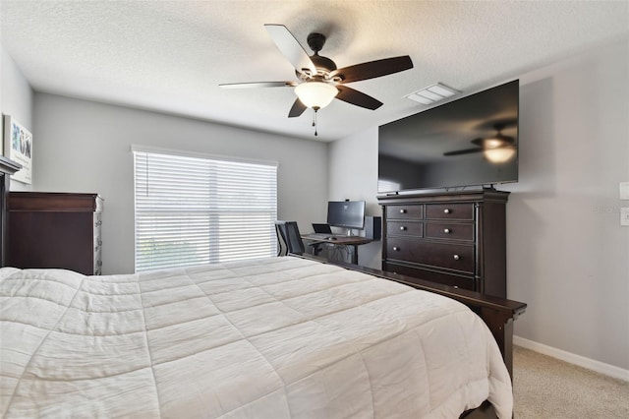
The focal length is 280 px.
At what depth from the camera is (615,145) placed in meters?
2.08

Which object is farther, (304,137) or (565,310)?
(304,137)

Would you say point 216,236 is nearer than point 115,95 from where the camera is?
No

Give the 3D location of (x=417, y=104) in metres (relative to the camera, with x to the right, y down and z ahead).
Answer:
(1.18, -1.20, 3.22)

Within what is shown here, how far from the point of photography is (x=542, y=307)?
7.93ft

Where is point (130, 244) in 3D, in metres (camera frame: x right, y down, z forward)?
(-2.19, 0.41, 3.33)

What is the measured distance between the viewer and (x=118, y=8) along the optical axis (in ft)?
5.66

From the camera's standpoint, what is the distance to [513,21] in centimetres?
182

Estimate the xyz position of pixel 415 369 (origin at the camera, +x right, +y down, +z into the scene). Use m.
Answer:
(0.34, 0.54, 0.95)

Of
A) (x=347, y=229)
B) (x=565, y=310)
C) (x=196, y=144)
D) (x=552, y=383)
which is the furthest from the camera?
(x=347, y=229)

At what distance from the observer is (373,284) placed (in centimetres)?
151

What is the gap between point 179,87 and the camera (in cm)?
278

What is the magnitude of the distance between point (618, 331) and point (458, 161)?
1715 millimetres

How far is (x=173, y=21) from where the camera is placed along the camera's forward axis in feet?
6.02

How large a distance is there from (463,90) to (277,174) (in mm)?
2734

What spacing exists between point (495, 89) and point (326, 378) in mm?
2700

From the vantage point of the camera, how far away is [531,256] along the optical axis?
248 centimetres

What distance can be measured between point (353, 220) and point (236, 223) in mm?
1720

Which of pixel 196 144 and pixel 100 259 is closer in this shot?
pixel 100 259

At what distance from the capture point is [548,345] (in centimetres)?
237

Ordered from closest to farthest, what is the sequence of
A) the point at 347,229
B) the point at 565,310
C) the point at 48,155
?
the point at 565,310 < the point at 48,155 < the point at 347,229

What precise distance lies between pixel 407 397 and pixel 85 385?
90 centimetres

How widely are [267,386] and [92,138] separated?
12.0ft
